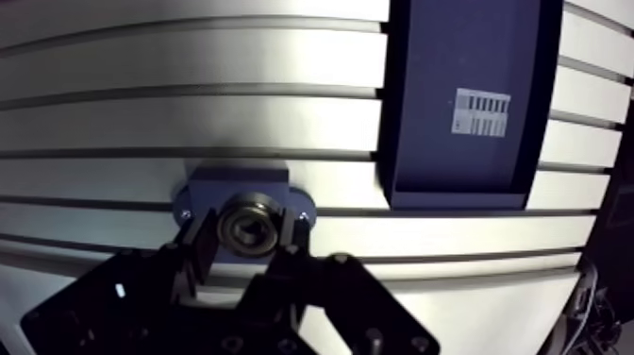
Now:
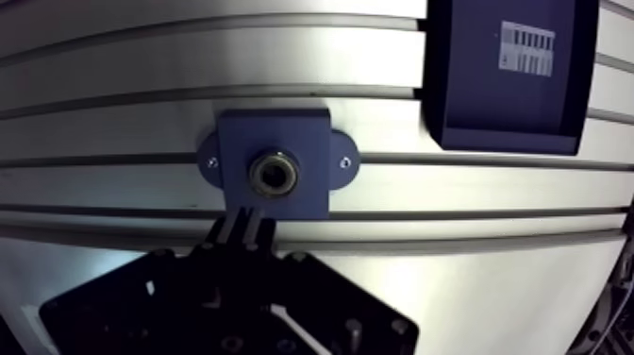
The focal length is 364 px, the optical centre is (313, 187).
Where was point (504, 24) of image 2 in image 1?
[459, 91]
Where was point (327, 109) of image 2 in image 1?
[287, 171]
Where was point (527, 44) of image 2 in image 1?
[482, 109]
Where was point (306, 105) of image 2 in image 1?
[269, 166]
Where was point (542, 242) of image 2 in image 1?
[492, 281]
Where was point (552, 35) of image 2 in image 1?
[507, 98]
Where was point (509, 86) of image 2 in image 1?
[461, 147]
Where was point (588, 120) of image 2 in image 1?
[539, 174]
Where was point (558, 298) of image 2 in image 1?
[510, 329]
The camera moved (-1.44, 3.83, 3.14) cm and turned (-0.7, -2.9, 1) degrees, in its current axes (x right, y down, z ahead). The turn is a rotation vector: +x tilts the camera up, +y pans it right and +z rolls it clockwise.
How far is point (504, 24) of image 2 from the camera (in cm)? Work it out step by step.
Match in image 1: (459, 91)
Lens distortion: too large to triangulate
Estimated depth ≈ 21.4 cm
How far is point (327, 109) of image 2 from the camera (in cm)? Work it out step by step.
Match in image 1: (287, 171)
Lens distortion: small
Corrected for the turn = (287, 171) rotated by (0.7, 2.9, -1) degrees = (305, 167)
Disparity in y = 167 - 109 = 58 px
Pixels from centre = 167 - 187 = -20 px
Depth = (focal length * move down - pixels from centre * move ahead) / disparity = (364 * 3.83 - (-20) * 3.14) / 58 = (1394.12 - (-62.8)) / 58 = 1456.92 / 58 = 25.1 cm
